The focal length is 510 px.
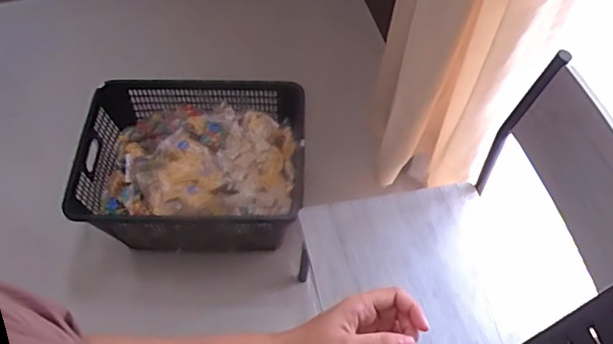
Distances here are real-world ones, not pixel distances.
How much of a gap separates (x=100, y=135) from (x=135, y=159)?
114 mm

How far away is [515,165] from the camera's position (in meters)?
1.390

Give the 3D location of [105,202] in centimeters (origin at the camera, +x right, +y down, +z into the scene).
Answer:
(-55.2, 8.4, 141.5)

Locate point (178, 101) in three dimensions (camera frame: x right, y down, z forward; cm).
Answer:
(-37.8, -20.9, 152.1)

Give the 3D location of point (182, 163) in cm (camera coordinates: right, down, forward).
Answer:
(-32.0, -2.2, 133.0)

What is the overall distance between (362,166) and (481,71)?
24.51 inches

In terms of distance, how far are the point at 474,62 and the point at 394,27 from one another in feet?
1.061

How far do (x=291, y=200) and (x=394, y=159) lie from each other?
30.2 cm

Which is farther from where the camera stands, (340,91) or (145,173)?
(340,91)

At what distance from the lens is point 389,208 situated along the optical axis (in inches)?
41.73

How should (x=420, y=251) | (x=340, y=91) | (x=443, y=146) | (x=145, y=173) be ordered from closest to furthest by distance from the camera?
(x=420, y=251) < (x=443, y=146) < (x=145, y=173) < (x=340, y=91)

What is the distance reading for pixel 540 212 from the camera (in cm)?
138.1

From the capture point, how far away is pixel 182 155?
1.351 m

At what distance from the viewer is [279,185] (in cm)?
137.5

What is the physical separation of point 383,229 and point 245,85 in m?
0.632

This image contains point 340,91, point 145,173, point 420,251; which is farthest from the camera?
point 340,91

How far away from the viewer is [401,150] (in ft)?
4.504

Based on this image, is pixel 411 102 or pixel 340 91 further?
pixel 340 91

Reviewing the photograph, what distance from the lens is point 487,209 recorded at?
1430mm

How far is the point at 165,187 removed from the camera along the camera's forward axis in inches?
52.45

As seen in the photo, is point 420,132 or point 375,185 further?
point 375,185

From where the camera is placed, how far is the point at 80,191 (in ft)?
4.167

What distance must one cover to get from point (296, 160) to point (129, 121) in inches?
20.58
